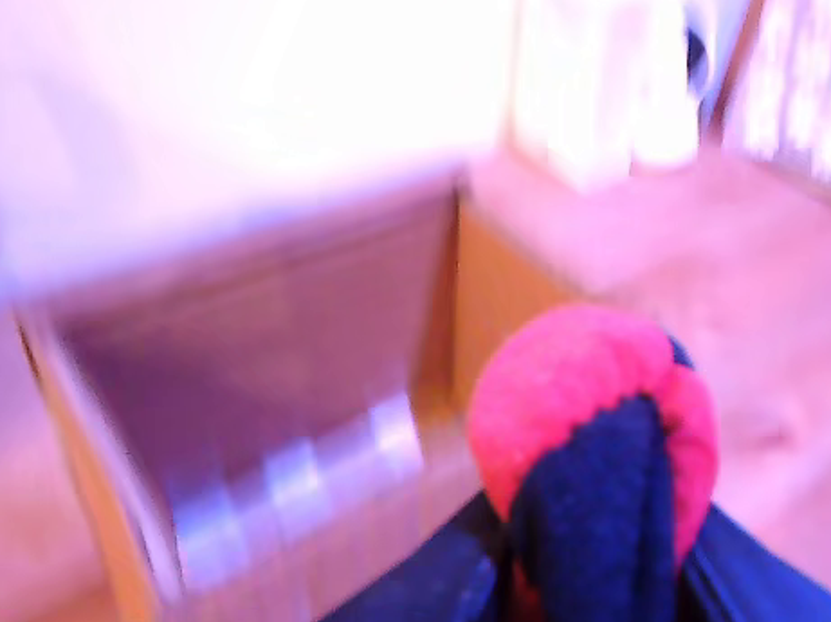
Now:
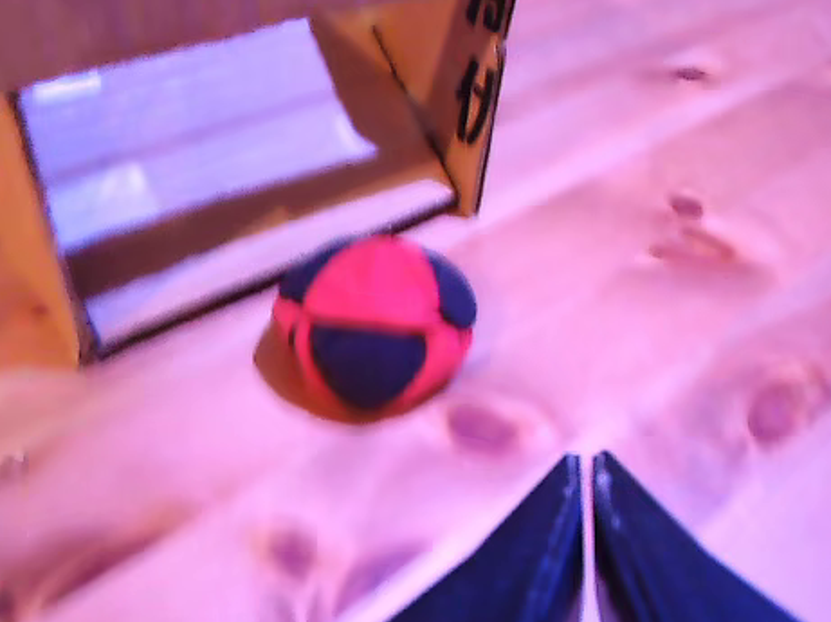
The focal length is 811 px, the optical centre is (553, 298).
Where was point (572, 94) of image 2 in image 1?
hidden
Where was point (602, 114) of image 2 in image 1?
hidden
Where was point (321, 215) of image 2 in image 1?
out of view
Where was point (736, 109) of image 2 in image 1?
[823, 481]
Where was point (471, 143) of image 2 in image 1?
hidden
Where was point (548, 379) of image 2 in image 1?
out of view
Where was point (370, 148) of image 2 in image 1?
hidden
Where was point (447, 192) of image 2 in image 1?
out of view
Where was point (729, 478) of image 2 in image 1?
out of view
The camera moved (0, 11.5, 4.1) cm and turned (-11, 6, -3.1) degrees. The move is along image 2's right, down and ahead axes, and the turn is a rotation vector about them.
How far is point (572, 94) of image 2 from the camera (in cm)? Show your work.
Match in image 1: hidden, so can't triangulate
Depth by eye ≈ 39.7 cm
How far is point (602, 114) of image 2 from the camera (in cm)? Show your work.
Match in image 1: hidden, so can't triangulate
Depth by eye ≈ 39.2 cm
